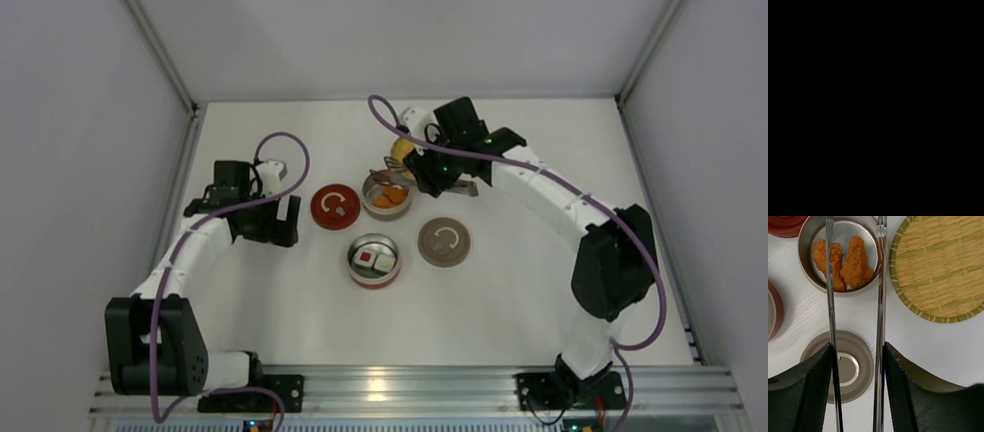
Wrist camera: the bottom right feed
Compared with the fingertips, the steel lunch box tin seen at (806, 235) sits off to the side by 6.5 centimeters left.
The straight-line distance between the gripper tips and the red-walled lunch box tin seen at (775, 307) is 14.9 centimeters.
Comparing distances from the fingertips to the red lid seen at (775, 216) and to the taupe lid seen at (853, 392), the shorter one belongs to the taupe lid.
